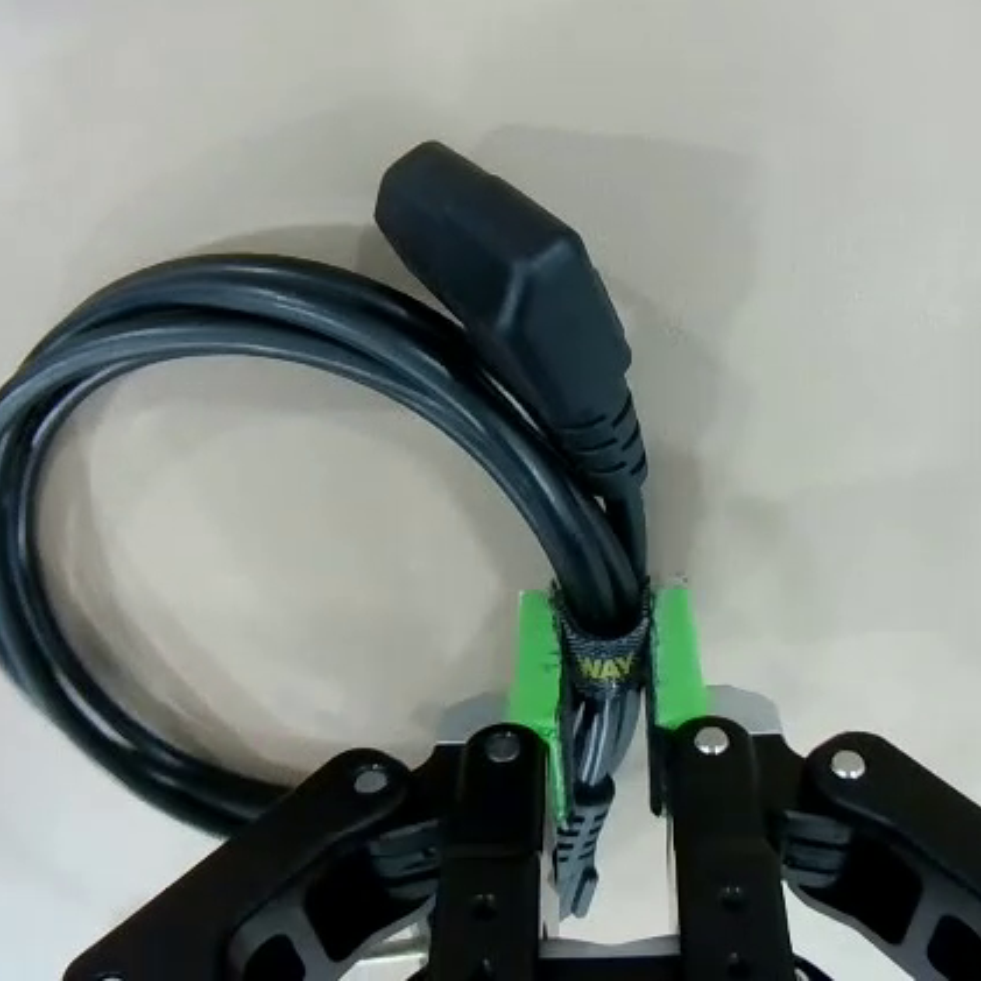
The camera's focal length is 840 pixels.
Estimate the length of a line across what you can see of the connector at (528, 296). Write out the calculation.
Actual size ~ 5.3 cm
Edge pixels: (412, 152), (639, 432)
Size in the image = sqrt((639 - 412)**2 + (432 - 152)**2) = 360 px
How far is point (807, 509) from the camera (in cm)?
15.3
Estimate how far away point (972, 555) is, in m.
0.159
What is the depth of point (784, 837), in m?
0.097
